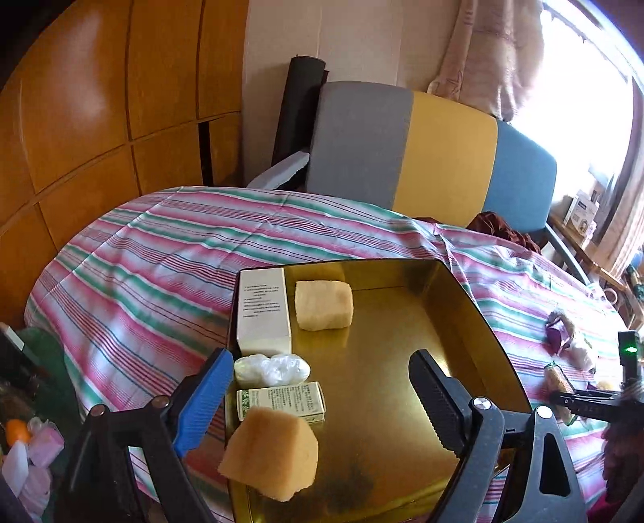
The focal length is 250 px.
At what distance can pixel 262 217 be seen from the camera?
0.47 meters

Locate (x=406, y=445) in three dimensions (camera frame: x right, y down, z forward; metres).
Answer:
(0.083, 0.156, 0.188)

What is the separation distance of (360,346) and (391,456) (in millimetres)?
129

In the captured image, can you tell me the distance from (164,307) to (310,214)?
1.072 feet

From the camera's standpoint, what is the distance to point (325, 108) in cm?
83.0

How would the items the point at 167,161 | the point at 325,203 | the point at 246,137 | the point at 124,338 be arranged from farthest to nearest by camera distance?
the point at 246,137
the point at 167,161
the point at 325,203
the point at 124,338

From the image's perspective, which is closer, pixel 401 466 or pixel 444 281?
pixel 401 466

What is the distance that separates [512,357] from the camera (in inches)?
10.24

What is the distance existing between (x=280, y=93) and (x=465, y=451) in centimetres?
143.1

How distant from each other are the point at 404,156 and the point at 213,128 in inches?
33.64

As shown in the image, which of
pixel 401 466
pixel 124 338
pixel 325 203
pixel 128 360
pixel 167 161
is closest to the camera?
pixel 401 466

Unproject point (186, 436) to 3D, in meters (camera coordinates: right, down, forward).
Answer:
(-0.045, 0.051, 0.062)

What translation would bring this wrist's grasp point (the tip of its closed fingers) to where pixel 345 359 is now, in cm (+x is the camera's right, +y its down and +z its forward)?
(2.7, 5.0, 12.8)

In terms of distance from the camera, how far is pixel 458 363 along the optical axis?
0.26 m

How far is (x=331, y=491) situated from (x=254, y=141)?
148.9cm

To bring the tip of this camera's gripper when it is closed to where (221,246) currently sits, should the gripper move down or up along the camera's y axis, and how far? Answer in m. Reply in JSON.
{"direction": "up", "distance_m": 0.095}

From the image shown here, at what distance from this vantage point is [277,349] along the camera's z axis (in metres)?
0.22

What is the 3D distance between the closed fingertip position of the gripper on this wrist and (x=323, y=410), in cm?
8.9

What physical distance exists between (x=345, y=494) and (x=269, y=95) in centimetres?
149.0

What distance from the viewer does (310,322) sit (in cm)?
26.9

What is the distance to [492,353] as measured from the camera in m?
0.22

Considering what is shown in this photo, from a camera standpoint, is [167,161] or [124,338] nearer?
[124,338]

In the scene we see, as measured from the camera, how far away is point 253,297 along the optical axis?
0.816ft

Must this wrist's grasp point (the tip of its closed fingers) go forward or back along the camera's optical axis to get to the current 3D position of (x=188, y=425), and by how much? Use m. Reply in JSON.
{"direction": "back", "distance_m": 0.066}

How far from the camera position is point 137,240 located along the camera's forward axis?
399 millimetres

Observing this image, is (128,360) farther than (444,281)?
No

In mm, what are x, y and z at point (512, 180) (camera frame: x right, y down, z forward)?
(800, -423, 730)
